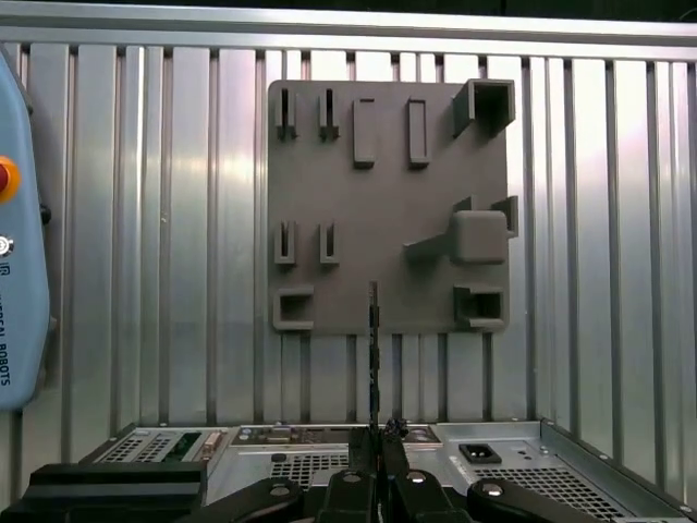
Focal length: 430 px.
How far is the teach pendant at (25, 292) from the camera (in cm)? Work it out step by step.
Actual size ≈ 22.9 cm
Endpoints: (25, 101), (25, 404)
Apparent size = 404 - 101 = 303 px
Depth = focal length × actual size / apparent size = 430 × 22.9 / 303 = 32.5 cm
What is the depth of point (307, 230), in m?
0.364
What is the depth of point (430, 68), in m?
0.382
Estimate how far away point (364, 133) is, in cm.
36.0
